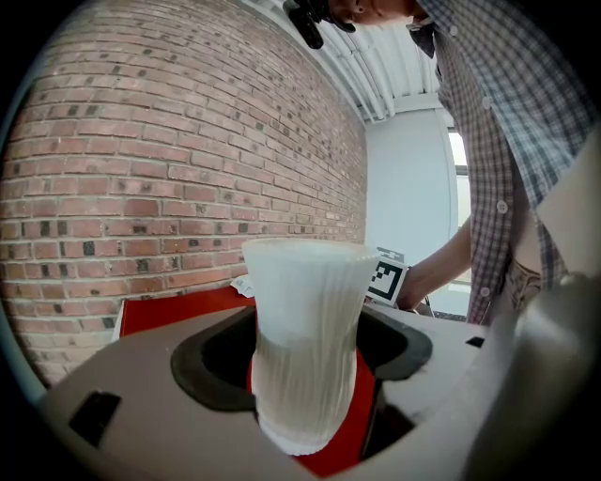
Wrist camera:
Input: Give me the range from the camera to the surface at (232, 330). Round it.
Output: 0.08 meters
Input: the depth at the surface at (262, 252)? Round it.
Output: 0.07 meters
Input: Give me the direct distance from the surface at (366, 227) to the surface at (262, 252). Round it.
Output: 2.00 meters
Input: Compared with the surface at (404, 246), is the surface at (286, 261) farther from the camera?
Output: no
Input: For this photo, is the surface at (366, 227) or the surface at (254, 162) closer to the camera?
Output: the surface at (254, 162)
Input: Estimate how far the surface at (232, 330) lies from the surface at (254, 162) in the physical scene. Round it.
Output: 0.63 meters
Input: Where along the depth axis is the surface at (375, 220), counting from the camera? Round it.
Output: 1.78 meters
